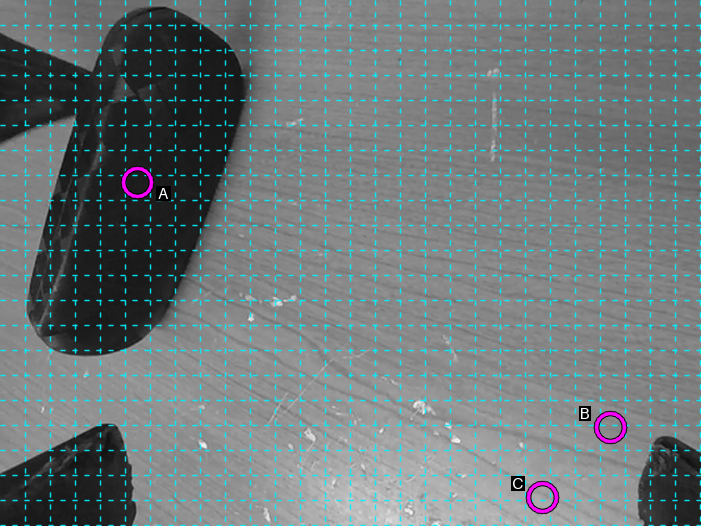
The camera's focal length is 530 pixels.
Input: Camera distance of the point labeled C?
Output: The estimated depth of the point labeled C from the camera is 170 mm.
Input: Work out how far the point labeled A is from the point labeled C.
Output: The 3D distance between the point labeled A and the point labeled C comes to 199 mm.
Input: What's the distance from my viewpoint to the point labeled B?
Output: The depth of the point labeled B is 160 mm.
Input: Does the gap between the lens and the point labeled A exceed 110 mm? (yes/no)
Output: yes
